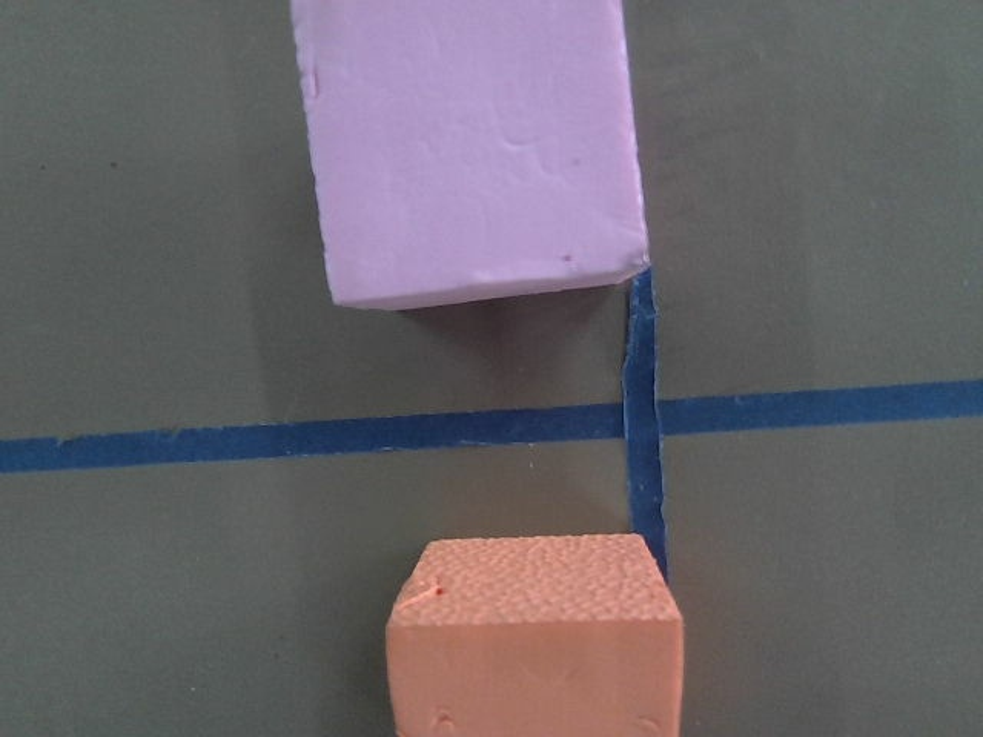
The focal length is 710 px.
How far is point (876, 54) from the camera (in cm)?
18.6
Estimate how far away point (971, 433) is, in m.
0.191
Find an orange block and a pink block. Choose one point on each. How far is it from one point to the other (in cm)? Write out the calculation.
Orange block: pixel (519, 636), depth ≈ 14.1 cm
Pink block: pixel (472, 126), depth ≈ 13.6 cm
Difference in the image plane ≈ 10.0 cm
Depth difference = 14.1 - 13.6 = 0.5 cm
Straight-line distance = sqrt(difference in the image plane^2 + depth difference^2) = sqrt(10.0^2 + 0.5^2) = 10.0 cm
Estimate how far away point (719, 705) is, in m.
0.200
